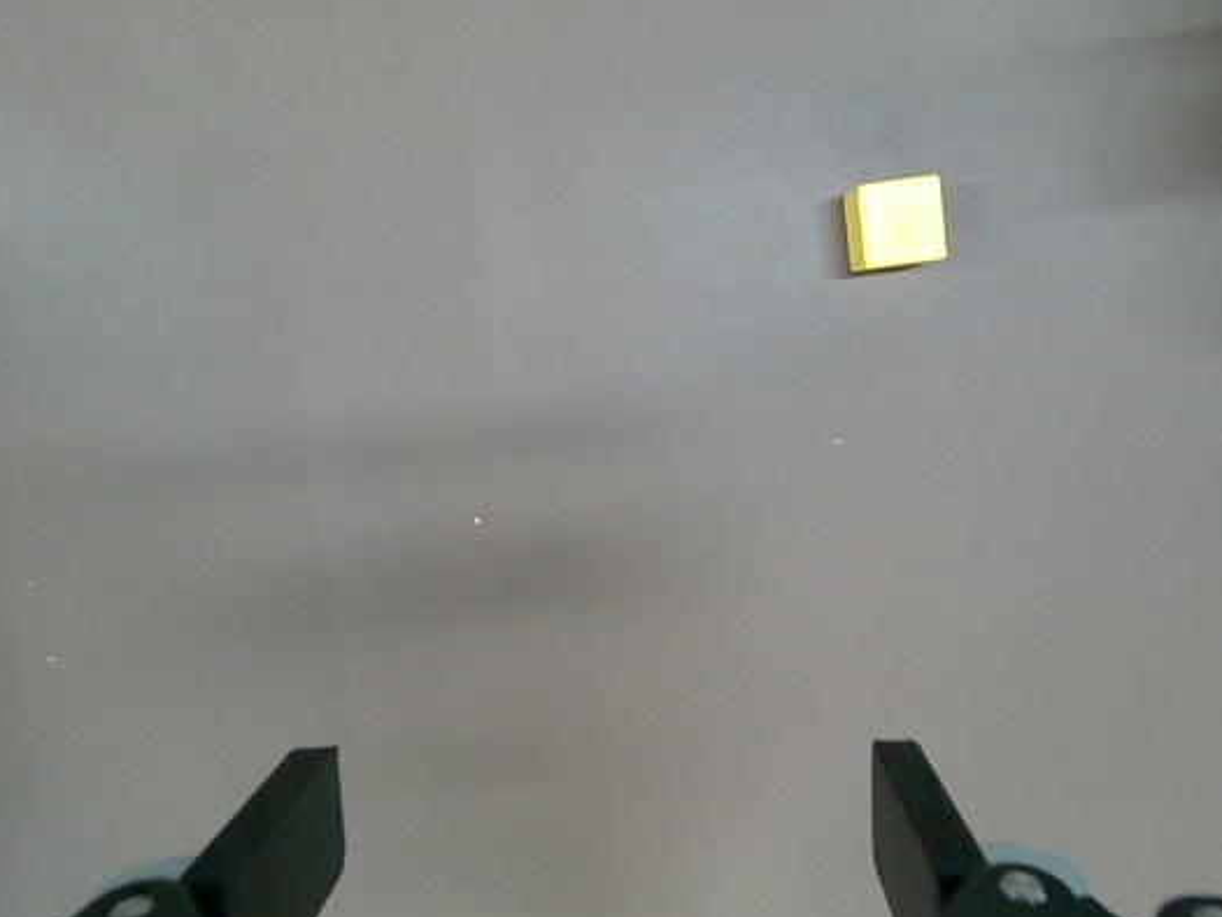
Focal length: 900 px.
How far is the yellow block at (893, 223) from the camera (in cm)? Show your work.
Actual size ~ 5.3 cm
Edges: (888, 179), (900, 269)
Size in pixels = sqrt((900 - 888)**2 + (269 - 179)**2) = 91 px
Distance from the camera = focal length * actual size / size in pixels = 900 * 5.3 / 91 = 52.4 cm
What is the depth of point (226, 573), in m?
0.612
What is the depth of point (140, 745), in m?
0.631
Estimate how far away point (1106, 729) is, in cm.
62.6
